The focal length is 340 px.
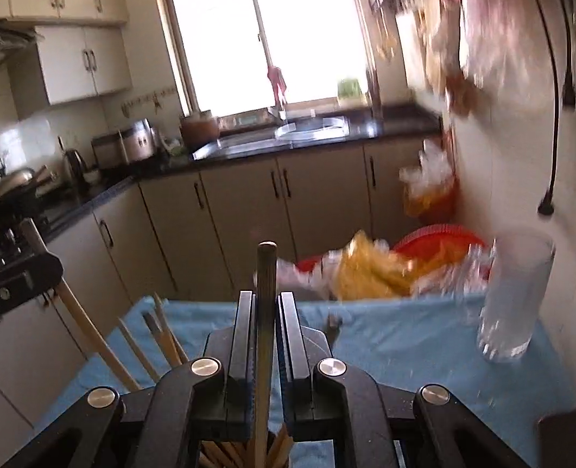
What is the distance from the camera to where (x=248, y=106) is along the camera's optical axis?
1938 millimetres

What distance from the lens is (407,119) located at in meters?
1.403

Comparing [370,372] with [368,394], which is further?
[370,372]

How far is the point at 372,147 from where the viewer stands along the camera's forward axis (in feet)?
4.250

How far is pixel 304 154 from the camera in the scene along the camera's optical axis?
135.8 centimetres

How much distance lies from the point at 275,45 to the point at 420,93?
0.883 m

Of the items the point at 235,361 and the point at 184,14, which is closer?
the point at 235,361

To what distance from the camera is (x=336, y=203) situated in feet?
4.712

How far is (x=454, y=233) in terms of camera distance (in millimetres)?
812

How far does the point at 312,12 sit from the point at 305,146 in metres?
0.945

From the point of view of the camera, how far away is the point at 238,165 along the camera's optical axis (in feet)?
4.689

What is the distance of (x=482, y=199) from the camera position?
873mm

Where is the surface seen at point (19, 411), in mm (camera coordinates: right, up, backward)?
(-875, -622, -721)

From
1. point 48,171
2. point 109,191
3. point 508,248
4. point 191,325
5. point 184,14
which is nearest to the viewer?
point 508,248

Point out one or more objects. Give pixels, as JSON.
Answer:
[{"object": "dark phone", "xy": [568, 448]}, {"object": "glass mug", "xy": [514, 296]}]

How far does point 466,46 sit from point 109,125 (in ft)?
7.298

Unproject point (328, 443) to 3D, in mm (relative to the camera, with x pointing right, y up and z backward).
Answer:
(48, -231, -313)

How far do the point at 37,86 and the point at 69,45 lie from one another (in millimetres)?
308
